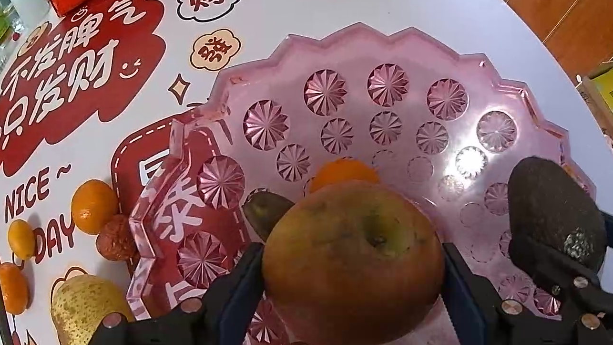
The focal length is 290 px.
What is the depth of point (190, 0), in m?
0.26
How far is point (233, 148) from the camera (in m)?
0.15
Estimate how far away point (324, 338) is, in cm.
8.2
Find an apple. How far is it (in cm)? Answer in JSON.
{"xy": [353, 261], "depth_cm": 8.1}
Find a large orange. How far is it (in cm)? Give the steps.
Position in the image: (345, 169)
Opposite edges: (314, 177), (372, 168)
Size in pixels = sqrt((372 - 314)^2 + (177 - 168)^2) = 59 px
True size ≈ 3.4 cm
Depth = focal length * true size / size in pixels = 290 * 3.4 / 59 = 16.7 cm
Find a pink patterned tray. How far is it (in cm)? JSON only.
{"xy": [443, 130], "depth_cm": 19.6}
